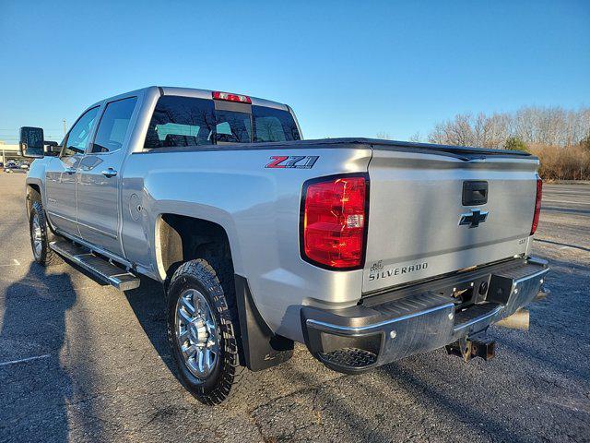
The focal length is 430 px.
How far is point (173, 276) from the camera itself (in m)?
3.00

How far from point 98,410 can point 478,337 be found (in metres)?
2.43

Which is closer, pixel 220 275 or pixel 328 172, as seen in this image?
pixel 328 172

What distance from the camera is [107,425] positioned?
8.31ft

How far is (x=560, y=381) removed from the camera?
3080 mm

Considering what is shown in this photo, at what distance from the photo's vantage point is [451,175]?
2453mm

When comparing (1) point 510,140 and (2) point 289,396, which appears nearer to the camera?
(2) point 289,396

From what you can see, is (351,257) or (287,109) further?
(287,109)

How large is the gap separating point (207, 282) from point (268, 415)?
91 cm

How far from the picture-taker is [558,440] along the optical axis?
7.91 feet

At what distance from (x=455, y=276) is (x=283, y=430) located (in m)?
1.40

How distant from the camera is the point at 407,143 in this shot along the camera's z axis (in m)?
2.28

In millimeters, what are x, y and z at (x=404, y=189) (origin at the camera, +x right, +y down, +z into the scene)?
(566, -165, 2201)

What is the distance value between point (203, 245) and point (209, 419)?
3.95 feet

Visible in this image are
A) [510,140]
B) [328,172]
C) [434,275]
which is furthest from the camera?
[510,140]

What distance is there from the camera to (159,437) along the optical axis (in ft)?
7.95

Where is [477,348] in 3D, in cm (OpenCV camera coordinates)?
(112, 78, 261)

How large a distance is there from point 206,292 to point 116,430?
3.06 feet

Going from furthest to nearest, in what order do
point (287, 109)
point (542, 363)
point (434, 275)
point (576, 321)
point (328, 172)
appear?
point (287, 109) → point (576, 321) → point (542, 363) → point (434, 275) → point (328, 172)

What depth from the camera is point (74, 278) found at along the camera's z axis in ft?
18.8

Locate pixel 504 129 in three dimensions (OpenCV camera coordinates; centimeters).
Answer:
(2878, -1259, 5834)

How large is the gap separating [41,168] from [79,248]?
4.90ft

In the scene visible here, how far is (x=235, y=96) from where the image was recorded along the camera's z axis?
4.38m
